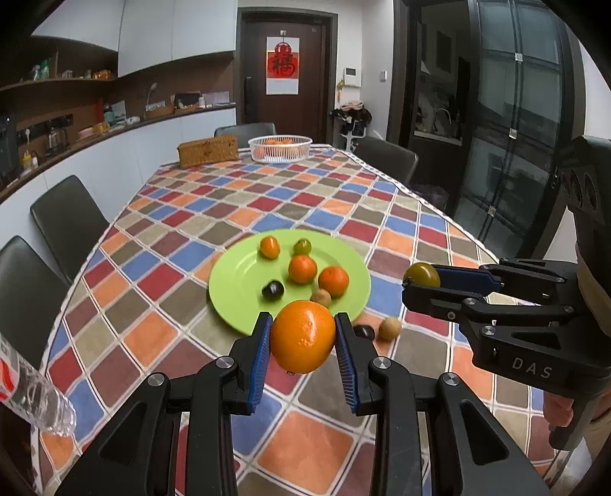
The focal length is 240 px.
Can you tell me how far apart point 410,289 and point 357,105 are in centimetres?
235.2

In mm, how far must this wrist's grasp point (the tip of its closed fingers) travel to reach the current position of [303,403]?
125

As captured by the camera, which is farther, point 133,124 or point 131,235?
point 133,124

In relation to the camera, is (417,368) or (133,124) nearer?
(417,368)

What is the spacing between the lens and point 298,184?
2.121 ft

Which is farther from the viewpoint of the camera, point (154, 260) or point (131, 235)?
point (131, 235)

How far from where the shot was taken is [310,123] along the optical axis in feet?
7.298

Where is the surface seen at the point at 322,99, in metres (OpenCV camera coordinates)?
(0.204, -1.689, 2.060)

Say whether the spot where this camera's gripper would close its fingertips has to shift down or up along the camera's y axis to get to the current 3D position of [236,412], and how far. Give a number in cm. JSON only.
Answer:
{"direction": "down", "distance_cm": 1.9}

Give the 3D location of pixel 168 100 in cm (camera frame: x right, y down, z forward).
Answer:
(-120.6, -142.5, 149.5)

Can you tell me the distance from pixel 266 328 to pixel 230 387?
0.126 feet

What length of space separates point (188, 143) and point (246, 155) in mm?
269

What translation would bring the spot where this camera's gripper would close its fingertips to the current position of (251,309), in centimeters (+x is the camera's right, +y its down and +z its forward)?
(-6.3, 2.7, 15.2)

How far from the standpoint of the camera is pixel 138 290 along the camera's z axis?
11.98 inches

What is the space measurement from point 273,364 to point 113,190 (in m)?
1.655

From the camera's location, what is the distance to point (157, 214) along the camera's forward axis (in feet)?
1.679

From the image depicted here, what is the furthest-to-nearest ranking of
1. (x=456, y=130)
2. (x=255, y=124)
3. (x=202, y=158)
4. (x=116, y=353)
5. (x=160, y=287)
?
(x=456, y=130) → (x=255, y=124) → (x=202, y=158) → (x=160, y=287) → (x=116, y=353)

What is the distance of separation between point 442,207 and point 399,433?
246.5cm

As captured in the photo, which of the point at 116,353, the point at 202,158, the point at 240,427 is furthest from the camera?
the point at 202,158

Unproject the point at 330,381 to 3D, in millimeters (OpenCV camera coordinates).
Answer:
(28, 125, 218)

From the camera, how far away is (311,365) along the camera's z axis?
4.00 inches

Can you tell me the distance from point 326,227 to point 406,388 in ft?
1.331

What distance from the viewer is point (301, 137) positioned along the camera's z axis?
0.933 m

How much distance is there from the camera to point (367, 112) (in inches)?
73.56

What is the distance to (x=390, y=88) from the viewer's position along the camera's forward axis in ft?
4.905

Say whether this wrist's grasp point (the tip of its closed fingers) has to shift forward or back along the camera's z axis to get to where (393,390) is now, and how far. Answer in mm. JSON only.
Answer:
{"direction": "back", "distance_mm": 67}

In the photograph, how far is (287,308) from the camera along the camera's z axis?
0.369 ft
